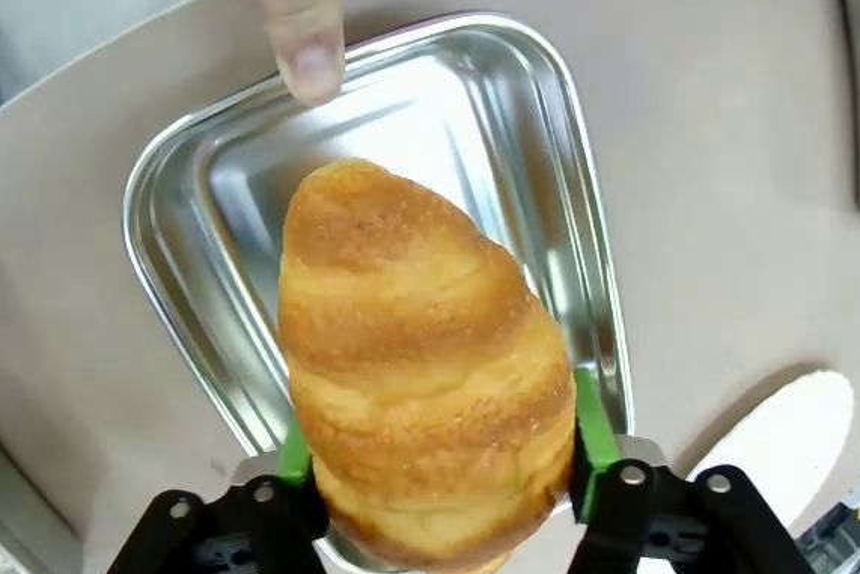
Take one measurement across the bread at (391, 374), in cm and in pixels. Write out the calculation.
Real size ≈ 5.5 cm
Endpoints: (293, 398), (564, 334)
Size in pixels = √((564 - 293)² + (398 - 334)²) = 278 px
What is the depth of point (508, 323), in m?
0.095
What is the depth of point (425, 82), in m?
0.178
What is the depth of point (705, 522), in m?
0.087
